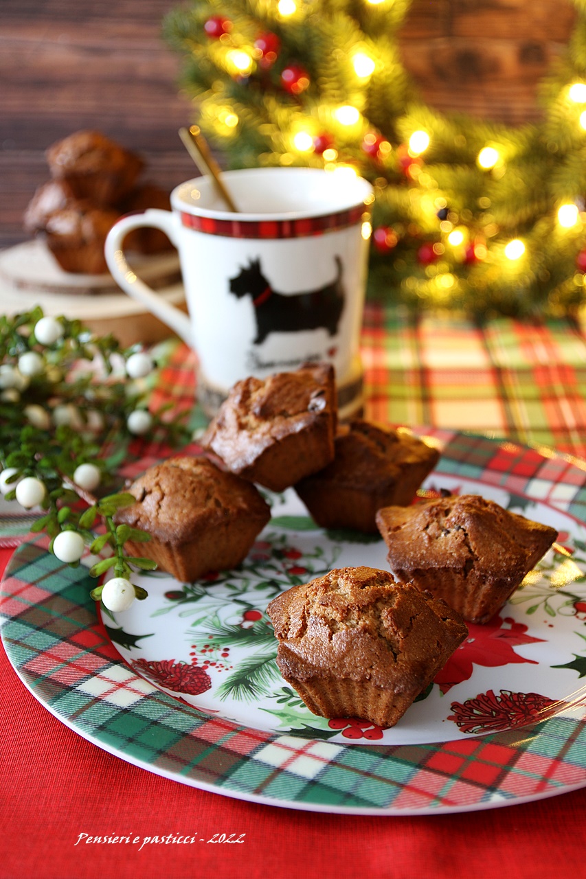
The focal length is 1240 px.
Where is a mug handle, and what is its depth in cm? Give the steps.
Location: (130, 276)
Endpoints: (127, 216), (190, 346)
Size in pixels = √((190 − 127)² + (346 − 216)²) = 144 px
Real size ≈ 6.9 cm
Distance from the camera = focal length × real size / size in pixels = 1240 × 6.9 / 144 = 59.4 cm
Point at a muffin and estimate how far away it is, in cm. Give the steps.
Location: (363, 643)
Endpoints: (276, 636), (456, 646)
Size in pixels = √((456 − 276)² + (646 − 636)²) = 180 px
Real size ≈ 5.9 cm
Distance from the camera = focal length × real size / size in pixels = 1240 × 5.9 / 180 = 40.6 cm
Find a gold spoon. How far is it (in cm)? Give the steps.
Location: (206, 161)
Endpoints: (185, 128), (237, 213)
Size in pixels = √((237 − 185)² + (213 − 128)²) = 100 px
Real size ≈ 4.4 cm
Distance from the camera = focal length × real size / size in pixels = 1240 × 4.4 / 100 = 54.6 cm
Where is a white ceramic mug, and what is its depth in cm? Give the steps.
Location: (264, 273)
Endpoints: (113, 276), (364, 270)
Size in pixels = √((364 − 113)² + (276 − 270)²) = 251 px
Real size ≈ 11.1 cm
Distance from the camera = focal length × real size / size in pixels = 1240 × 11.1 / 251 = 54.8 cm
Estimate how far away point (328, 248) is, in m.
0.535
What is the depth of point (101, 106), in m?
0.780
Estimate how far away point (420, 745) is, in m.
0.395
